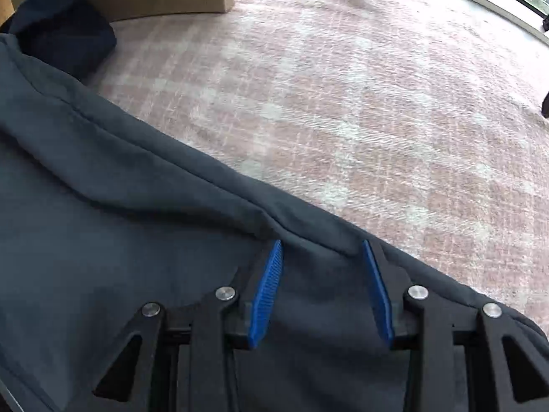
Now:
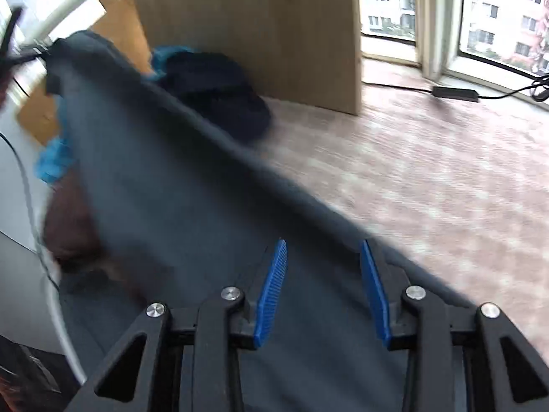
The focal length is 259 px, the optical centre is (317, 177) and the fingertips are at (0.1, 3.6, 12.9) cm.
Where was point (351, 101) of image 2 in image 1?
out of view
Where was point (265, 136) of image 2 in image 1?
[104, 66]
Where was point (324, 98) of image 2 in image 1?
[183, 2]
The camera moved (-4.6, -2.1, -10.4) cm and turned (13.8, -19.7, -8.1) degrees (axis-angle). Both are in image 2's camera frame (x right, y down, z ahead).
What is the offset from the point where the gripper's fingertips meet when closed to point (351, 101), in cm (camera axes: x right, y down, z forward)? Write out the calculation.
Same point in image 1: out of view, so can't triangulate
Depth ≈ 32.2 cm
Right of the camera ≈ 4.4 cm
Down from the camera ≈ -9.8 cm
Offset = (right, down, depth) - fingertips = (4.4, -9.8, 32.2) - (0.1, 3.6, 12.9) = (4.3, -13.4, 19.3) cm
Between the fingers? no
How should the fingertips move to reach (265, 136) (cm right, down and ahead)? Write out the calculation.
Same point in image 1: (104, 66)
Lens distortion: too large to triangulate
Depth ≈ 36.0 cm
Right of the camera ≈ -7.4 cm
Down from the camera ≈ -5.8 cm
Offset = (right, down, depth) - fingertips = (-7.4, -5.8, 36.0) - (0.1, 3.6, 12.9) = (-7.5, -9.4, 23.1) cm
Between the fingers? no
